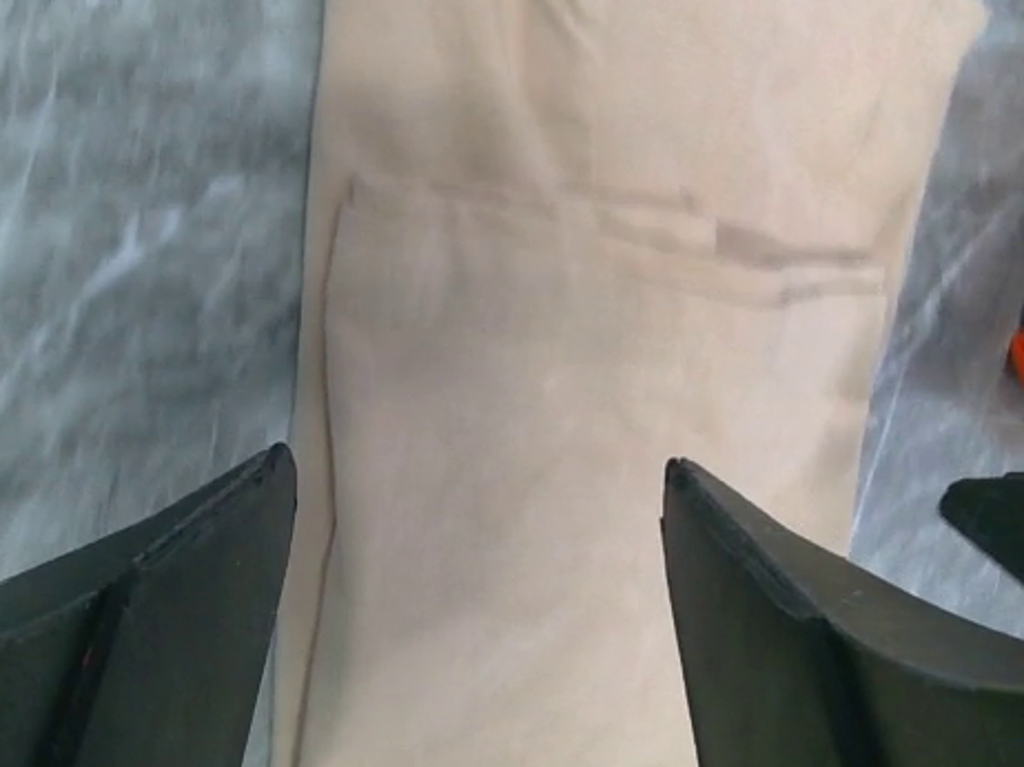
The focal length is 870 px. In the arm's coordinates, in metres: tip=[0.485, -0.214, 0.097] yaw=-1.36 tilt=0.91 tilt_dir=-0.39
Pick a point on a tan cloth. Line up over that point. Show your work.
Tan cloth: pixel (714, 32)
Spot straight below the gripper: (297, 397)
Error right in the image ≈ 0.135 m
Error up in the image ≈ 0.101 m
Image right, in the arm's axes = (cos(yaw), sin(yaw)) = (cos(-1.36), sin(-1.36)) = (0.209, -0.978)
Image up, in the arm's axes = (-sin(yaw), cos(yaw)) = (0.978, 0.209)
Move = error right × image right + error up × image up = 0.135 × (0.209, -0.978) + 0.101 × (0.978, 0.209) = (0.127, -0.111) m
Target = tip + move = (0.485, -0.214) + (0.127, -0.111) = (0.612, -0.325) m
Length of the move = √(0.127² + (-0.111)²) = 0.169 m
Lined up to begin with (within 0.02 m)? 0.169 ≥ 0.02, so no
